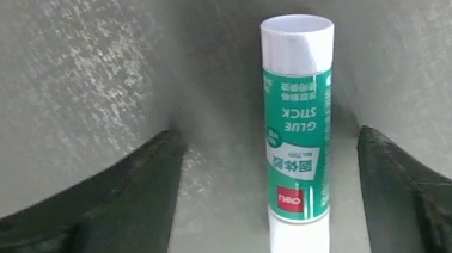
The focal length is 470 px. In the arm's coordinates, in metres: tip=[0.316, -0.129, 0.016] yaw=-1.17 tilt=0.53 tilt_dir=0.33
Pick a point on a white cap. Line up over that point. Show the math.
White cap: at (299, 246)
Spot straight below the gripper: (267, 140)
Offset right in the picture ≈ 0.009 m
Offset up in the picture ≈ -0.030 m
Picture right, in the arm's axes = (cos(yaw), sin(yaw)) = (cos(-1.17), sin(-1.17)) = (0.390, -0.921)
Picture up, in the arm's axes = (-sin(yaw), cos(yaw)) = (0.921, 0.390)
Move = offset right · picture right + offset up · picture up = 0.009 · (0.390, -0.921) + (-0.030) · (0.921, 0.390) = (-0.024, -0.020) m
Target = tip + move = (0.316, -0.129) + (-0.024, -0.020) = (0.292, -0.149) m
Distance to move = √((-0.024)² + (-0.020)²) = 0.031 m
Lined up before moving (within 0.02 m)? 0.031 ≥ 0.02, so no
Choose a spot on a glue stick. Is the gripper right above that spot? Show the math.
Glue stick: at (297, 41)
Spot straight below the gripper: (267, 140)
Offset right in the picture ≈ 0.007 m
Offset up in the picture ≈ 0.037 m
Picture right, in the arm's axes = (cos(yaw), sin(yaw)) = (cos(-1.17), sin(-1.17)) = (0.390, -0.921)
Picture up, in the arm's axes = (-sin(yaw), cos(yaw)) = (0.921, 0.390)
Move = offset right · picture right + offset up · picture up = 0.007 · (0.390, -0.921) + 0.037 · (0.921, 0.390) = (0.037, 0.008) m
Target = tip + move = (0.316, -0.129) + (0.037, 0.008) = (0.353, -0.121) m
Distance to move = √(0.037² + 0.008²) = 0.038 m
Lined up (within 0.02 m)? 0.038 ≥ 0.02, so no
